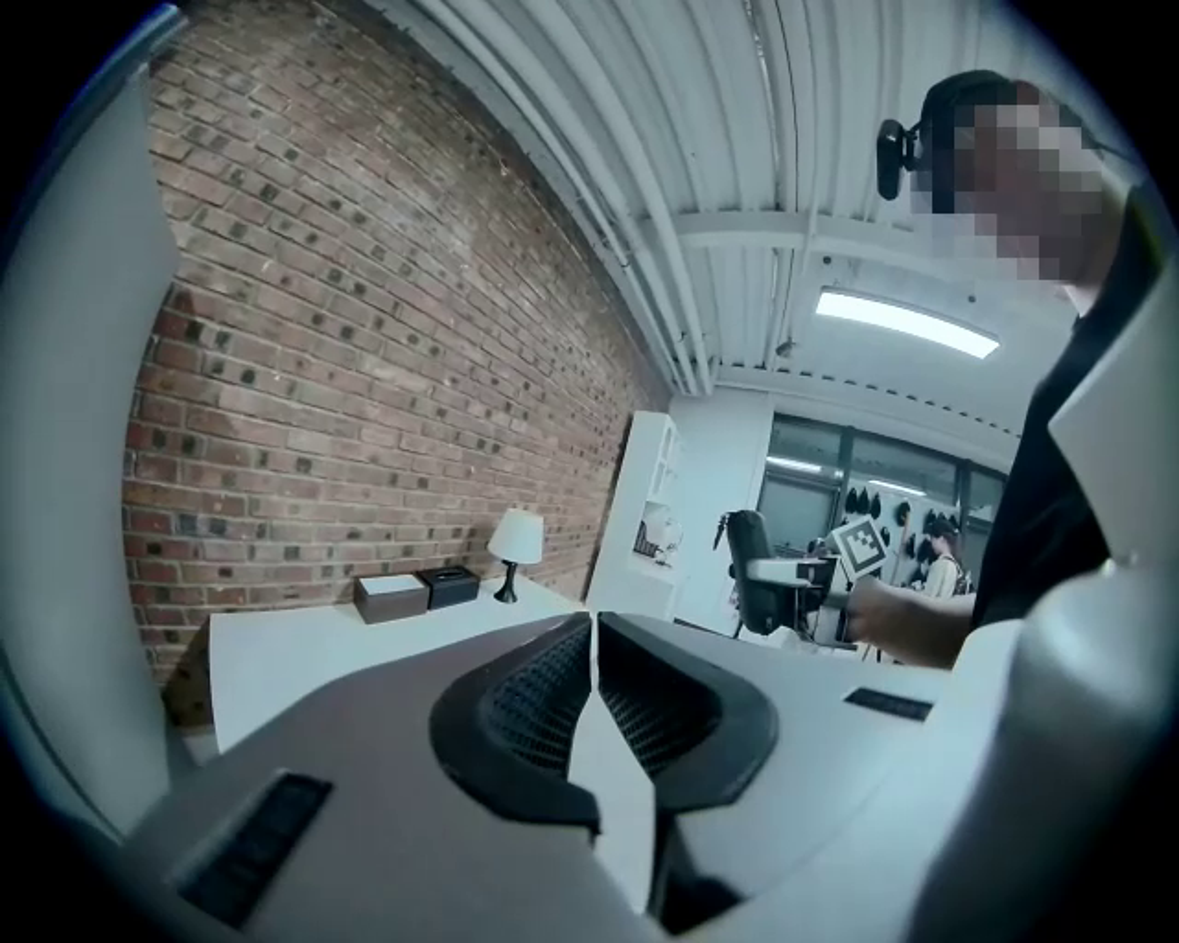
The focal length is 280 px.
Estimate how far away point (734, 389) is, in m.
2.932
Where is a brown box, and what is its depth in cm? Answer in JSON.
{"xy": [382, 597], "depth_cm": 63.3}
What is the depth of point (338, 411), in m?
0.572
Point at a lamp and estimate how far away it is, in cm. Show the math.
Location: (518, 542)
Endpoints: (494, 555), (540, 555)
Size in pixels = 540 - 494 = 46 px
True size ≈ 17.3 cm
Distance from the camera = focal length × true size / size in pixels = 280 × 17.3 / 46 = 105.3 cm
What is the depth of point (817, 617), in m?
0.266
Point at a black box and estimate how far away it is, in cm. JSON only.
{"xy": [452, 584], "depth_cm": 85.6}
